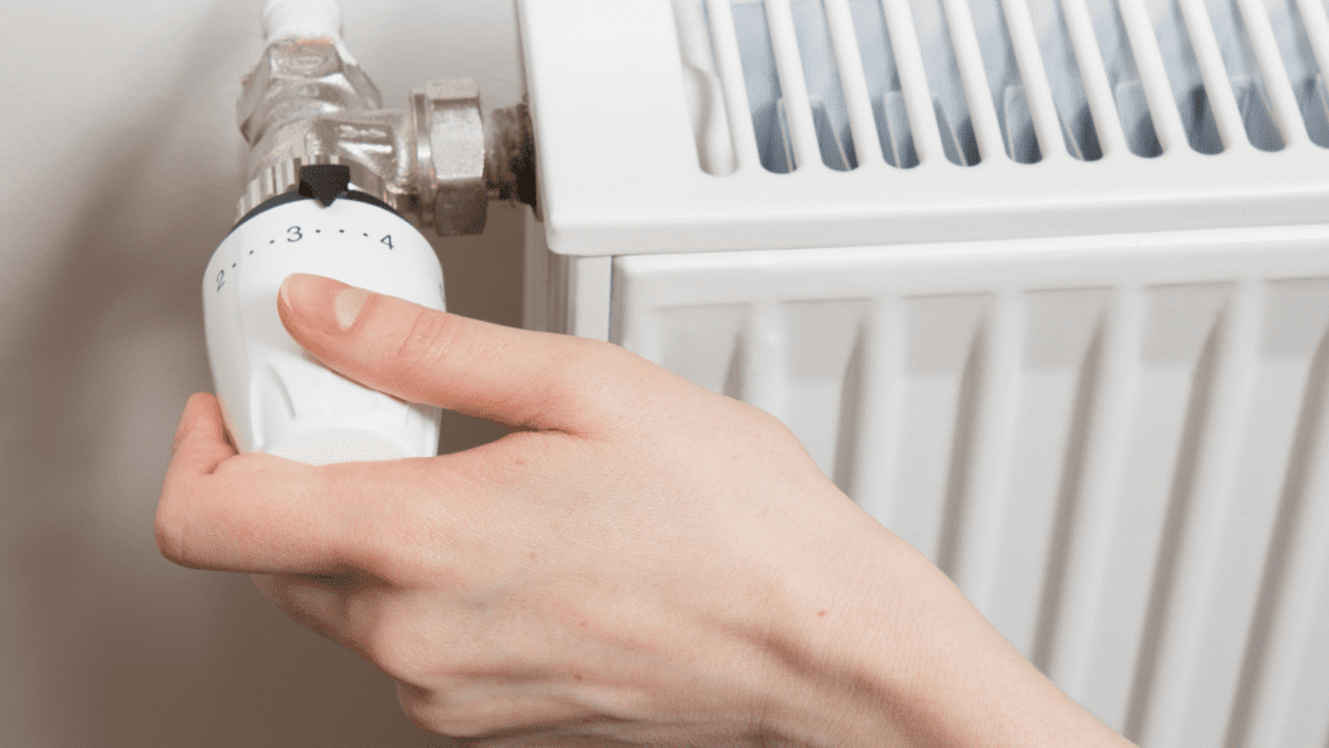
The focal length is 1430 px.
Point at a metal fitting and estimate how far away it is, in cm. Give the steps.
Location: (382, 140)
Opposite edges: (238, 103), (534, 177)
Size in the image = √((534 - 238)² + (177 - 103)²) = 305 px
Actual size ≈ 6.2 cm
Depth = focal length · actual size / size in the image = 1430 · 6.2 / 305 = 29.1 cm
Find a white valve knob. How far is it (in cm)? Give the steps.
Location: (278, 364)
Opposite edges: (310, 199), (316, 462)
Size in the image = √((316 - 310)² + (462 - 199)²) = 263 px
Actual size ≈ 4.7 cm
Depth = focal length · actual size / size in the image = 1430 · 4.7 / 263 = 25.6 cm
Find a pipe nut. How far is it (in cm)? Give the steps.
Location: (451, 156)
Opposite edges: (444, 81), (456, 234)
Size in the image = √((456 - 444)² + (234 - 81)²) = 153 px
Actual size ≈ 3.2 cm
Depth = focal length · actual size / size in the image = 1430 · 3.2 / 153 = 29.9 cm
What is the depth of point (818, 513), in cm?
25.9
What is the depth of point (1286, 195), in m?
0.277
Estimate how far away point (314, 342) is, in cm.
24.2
